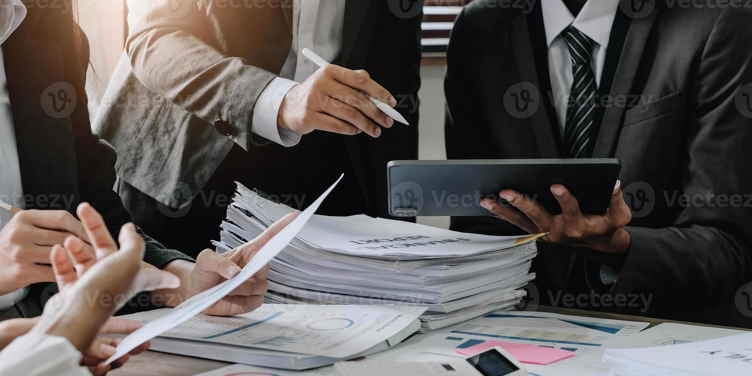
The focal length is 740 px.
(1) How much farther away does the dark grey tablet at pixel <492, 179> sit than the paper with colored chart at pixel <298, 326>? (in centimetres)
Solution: 11.2 cm
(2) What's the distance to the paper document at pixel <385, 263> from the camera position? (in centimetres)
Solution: 68.4 cm
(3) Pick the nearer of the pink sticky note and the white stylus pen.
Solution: The pink sticky note
